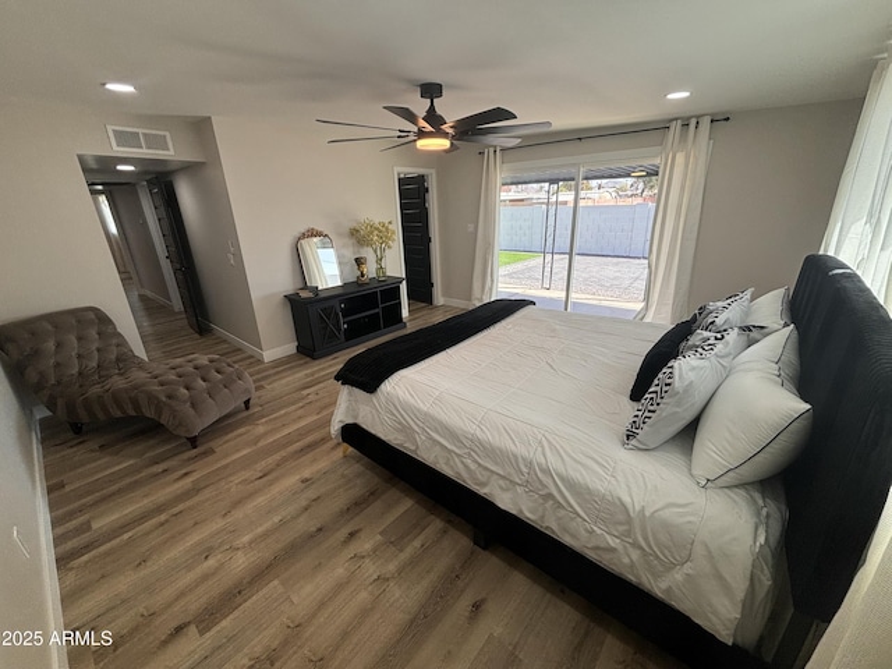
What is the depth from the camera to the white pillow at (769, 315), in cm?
183.0
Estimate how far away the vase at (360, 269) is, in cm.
435.5
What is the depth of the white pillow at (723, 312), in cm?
184.2
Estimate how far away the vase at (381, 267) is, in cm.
455.1
